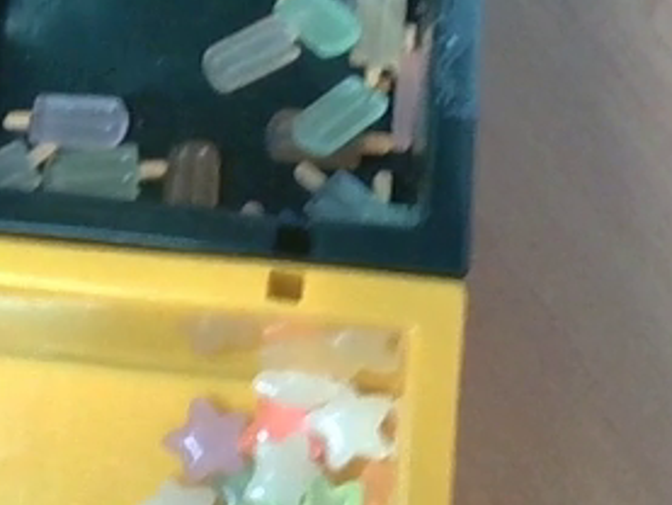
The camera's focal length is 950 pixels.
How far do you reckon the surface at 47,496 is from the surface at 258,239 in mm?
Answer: 107 millimeters
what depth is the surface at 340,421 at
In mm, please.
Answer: 240 millimeters
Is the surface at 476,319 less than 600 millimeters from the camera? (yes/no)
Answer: yes
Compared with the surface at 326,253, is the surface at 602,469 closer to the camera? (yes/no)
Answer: no
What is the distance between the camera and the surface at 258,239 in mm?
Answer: 189 millimeters
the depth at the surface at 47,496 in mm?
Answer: 247 millimeters
